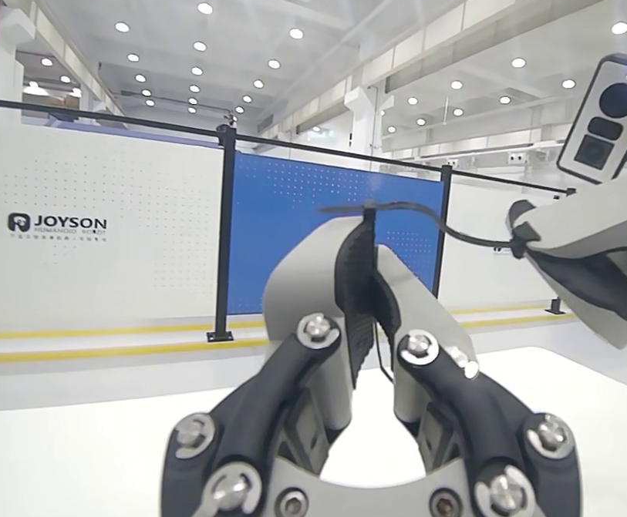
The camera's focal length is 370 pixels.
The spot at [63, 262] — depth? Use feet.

6.2

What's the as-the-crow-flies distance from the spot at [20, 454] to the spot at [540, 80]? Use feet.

20.8

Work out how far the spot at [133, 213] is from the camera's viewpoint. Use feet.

6.2

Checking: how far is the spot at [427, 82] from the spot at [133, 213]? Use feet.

17.6

